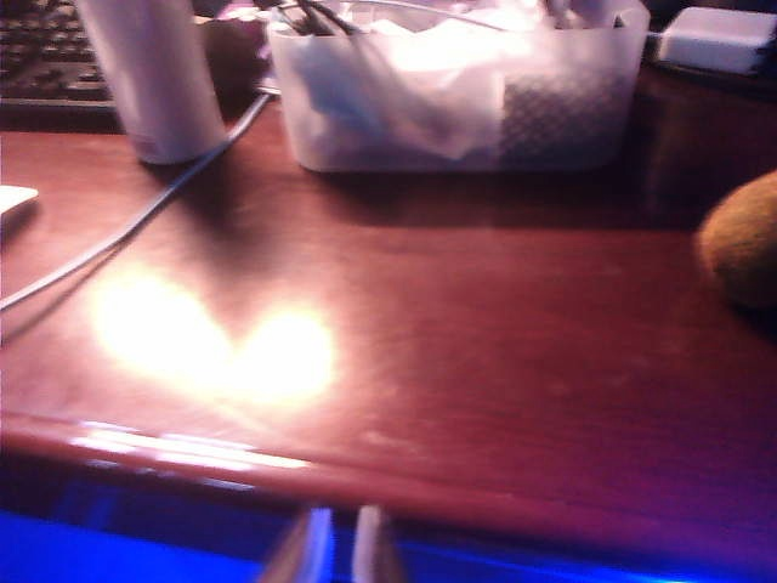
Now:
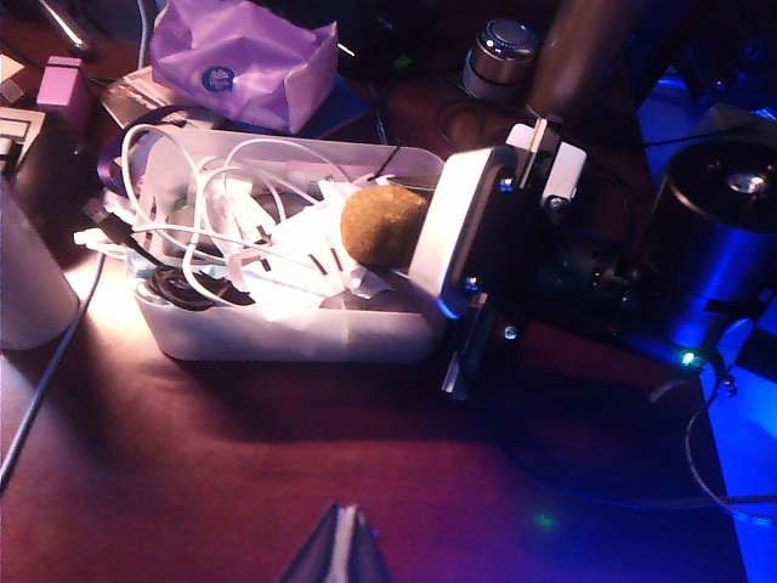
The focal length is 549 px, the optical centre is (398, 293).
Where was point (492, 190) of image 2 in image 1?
out of view
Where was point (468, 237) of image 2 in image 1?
out of view
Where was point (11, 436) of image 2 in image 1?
[140, 219]
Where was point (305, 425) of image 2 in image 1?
[453, 218]
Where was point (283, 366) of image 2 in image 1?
[427, 178]
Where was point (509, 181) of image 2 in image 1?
out of view
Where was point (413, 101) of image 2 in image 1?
hidden
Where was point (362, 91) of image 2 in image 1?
hidden
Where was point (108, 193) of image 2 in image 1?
[267, 82]
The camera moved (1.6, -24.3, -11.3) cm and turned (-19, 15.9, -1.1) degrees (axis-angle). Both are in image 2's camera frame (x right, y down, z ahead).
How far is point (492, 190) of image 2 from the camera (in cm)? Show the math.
Match in image 1: out of view, so can't triangulate
Depth by eye ≈ 23.3 cm
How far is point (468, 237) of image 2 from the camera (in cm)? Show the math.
Match in image 1: out of view, so can't triangulate
Depth by eye ≈ 23.5 cm
